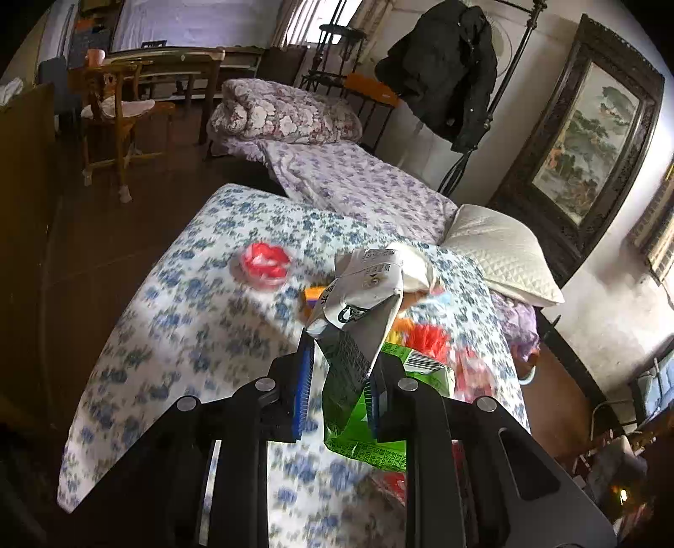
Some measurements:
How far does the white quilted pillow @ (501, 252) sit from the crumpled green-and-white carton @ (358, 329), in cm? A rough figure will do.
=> around 70 cm
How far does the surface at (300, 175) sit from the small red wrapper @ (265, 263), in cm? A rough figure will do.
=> around 71 cm
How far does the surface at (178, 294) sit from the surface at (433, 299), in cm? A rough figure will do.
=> around 32 cm
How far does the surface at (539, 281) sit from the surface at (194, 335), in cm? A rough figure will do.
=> around 73 cm
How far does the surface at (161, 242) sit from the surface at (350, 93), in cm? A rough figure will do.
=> around 153 cm
